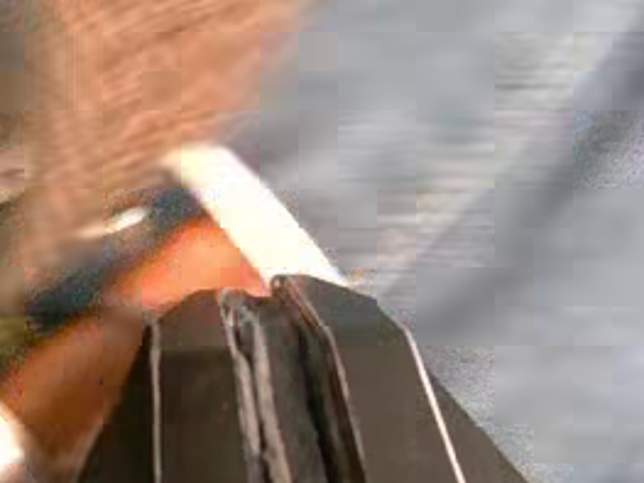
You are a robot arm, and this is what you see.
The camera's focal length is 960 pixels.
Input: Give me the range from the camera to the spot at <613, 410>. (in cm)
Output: about 15.2 centimetres
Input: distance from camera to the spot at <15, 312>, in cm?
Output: about 10.2 centimetres
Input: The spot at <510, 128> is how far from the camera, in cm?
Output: about 15.7 centimetres
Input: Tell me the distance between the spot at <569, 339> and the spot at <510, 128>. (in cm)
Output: about 3.4 centimetres
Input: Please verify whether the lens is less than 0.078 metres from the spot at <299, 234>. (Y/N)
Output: N
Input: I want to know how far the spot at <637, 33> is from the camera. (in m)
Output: about 0.176 metres
